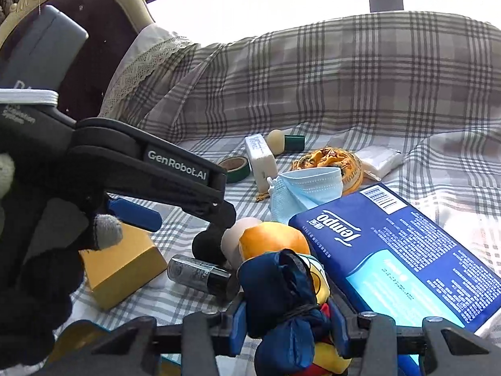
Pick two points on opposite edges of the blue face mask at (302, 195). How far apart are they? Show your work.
Actual size ≈ 7.3 cm
Endpoints: (270, 200), (342, 189)
Apparent size = √((342 - 270)² + (200 - 189)²) = 73 px
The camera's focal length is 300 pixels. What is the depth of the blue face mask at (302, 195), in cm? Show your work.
Distance from the camera = focal length · actual size / apparent size = 300 · 7.3 / 73 = 30.0 cm
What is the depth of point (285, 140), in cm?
44.4
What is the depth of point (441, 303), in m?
0.162
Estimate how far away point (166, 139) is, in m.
0.579
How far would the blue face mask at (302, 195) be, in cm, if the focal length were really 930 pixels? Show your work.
Distance from the camera = focal length · actual size / apparent size = 930 · 7.3 / 73 = 93.0 cm
